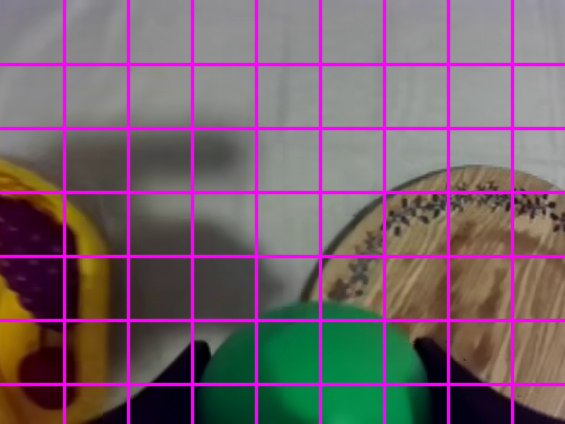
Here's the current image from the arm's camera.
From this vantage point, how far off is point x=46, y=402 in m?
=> Somewhere near 0.281 metres.
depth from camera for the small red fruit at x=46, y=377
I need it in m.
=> Its depth is about 0.286 metres.
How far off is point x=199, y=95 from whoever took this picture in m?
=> I'd estimate 0.328 metres.
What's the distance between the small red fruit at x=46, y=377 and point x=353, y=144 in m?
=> It comes to 0.301 metres.
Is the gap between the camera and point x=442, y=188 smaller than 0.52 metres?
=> yes
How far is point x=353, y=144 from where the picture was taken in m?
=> The camera is 0.329 metres from point x=353, y=144.
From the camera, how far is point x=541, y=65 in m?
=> 0.337 metres.
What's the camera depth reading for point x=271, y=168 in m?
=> Somewhere near 0.326 metres.
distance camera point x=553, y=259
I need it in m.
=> That's 0.308 metres.
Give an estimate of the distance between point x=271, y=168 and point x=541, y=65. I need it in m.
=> Estimated: 0.269 metres.
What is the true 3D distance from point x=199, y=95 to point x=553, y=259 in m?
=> Straight line: 0.316 metres.
